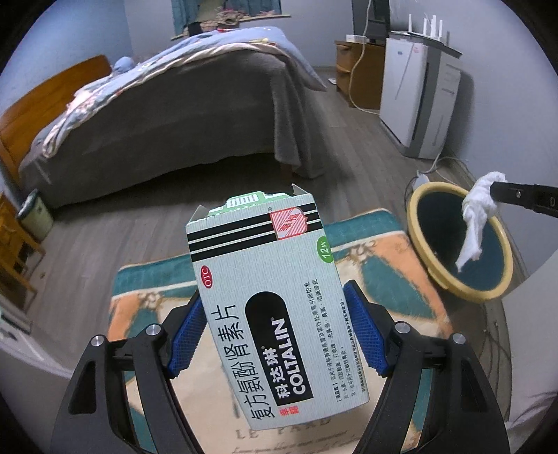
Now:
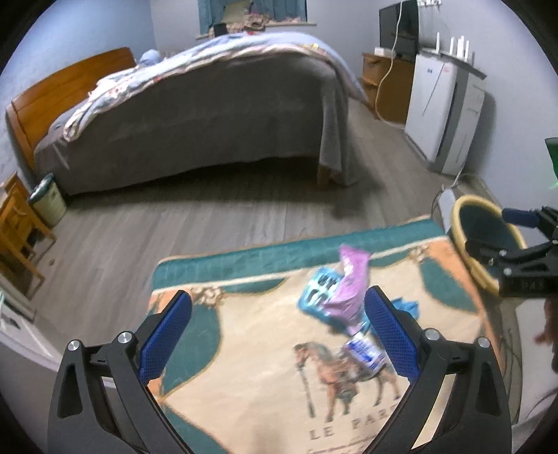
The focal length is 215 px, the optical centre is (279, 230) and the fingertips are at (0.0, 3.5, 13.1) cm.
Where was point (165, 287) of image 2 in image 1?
[119, 294]
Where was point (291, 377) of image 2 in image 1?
[218, 376]
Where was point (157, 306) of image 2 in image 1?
[114, 311]
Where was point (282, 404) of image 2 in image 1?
[211, 400]
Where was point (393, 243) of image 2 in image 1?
[331, 241]
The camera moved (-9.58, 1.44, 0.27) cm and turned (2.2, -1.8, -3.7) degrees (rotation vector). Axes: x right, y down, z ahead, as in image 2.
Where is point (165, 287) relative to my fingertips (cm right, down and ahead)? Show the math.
Same point in image 1: (119, 294)
Lens distortion: too large to triangulate
Depth ~ 28.4 cm
Right of the camera ~ -17.2 cm
Down from the camera ~ 8.6 cm
Offset = (right, down, depth) - fingertips = (-17.2, 8.6, 28.4) - (0.0, 3.5, 13.1) = (-17.2, 5.1, 15.3) cm
Would the fingertips close on that exact spot? no
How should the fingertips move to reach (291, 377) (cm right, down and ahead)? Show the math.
Same point in image 1: (218, 376)
Lens distortion: too large to triangulate
Depth ~ 20.9 cm
Right of the camera ~ 1.3 cm
Down from the camera ~ 17.1 cm
Offset = (right, down, depth) - fingertips = (1.3, 17.1, 20.9) - (0.0, 3.5, 13.1) = (1.3, 13.6, 7.8) cm
Would the fingertips close on that exact spot? no
